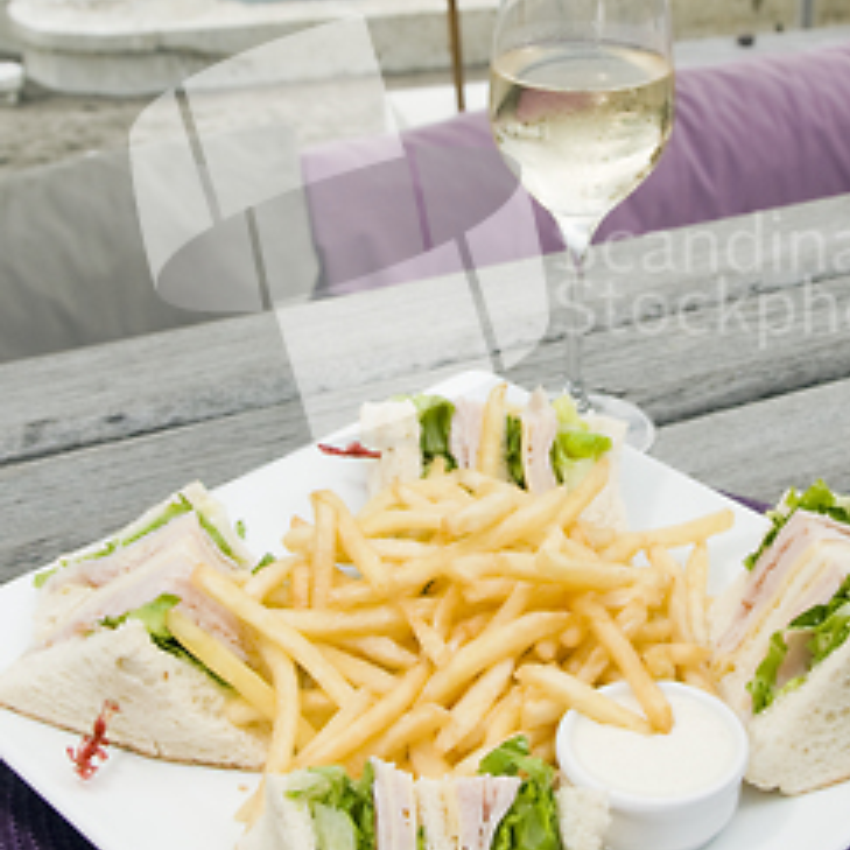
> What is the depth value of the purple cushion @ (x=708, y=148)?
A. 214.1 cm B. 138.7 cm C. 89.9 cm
B.
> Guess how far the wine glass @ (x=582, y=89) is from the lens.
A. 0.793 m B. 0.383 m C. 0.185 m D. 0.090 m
A.
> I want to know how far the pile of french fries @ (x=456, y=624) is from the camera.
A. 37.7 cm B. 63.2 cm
B.
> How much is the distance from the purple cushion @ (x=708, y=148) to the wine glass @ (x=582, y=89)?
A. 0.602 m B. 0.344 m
A.
